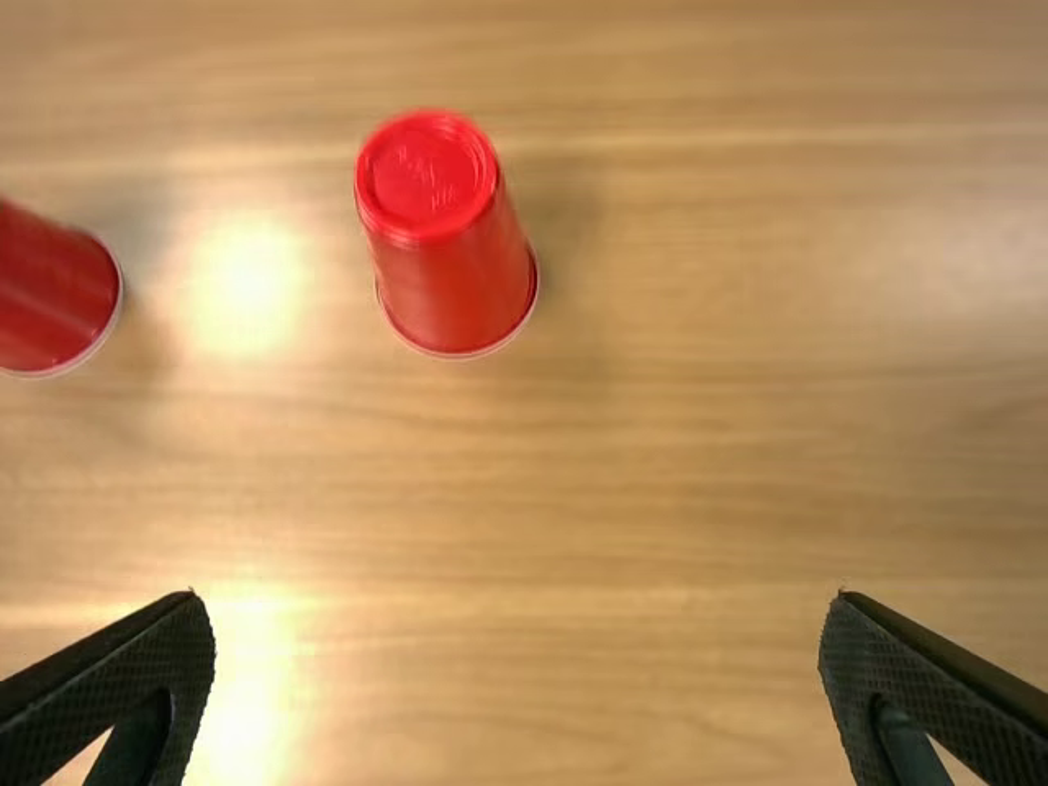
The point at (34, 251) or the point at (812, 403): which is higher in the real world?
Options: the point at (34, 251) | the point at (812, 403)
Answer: the point at (34, 251)
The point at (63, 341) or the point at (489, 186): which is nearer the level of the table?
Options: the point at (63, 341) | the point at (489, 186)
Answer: the point at (63, 341)
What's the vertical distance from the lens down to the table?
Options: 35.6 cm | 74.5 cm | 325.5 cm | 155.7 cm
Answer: 35.6 cm
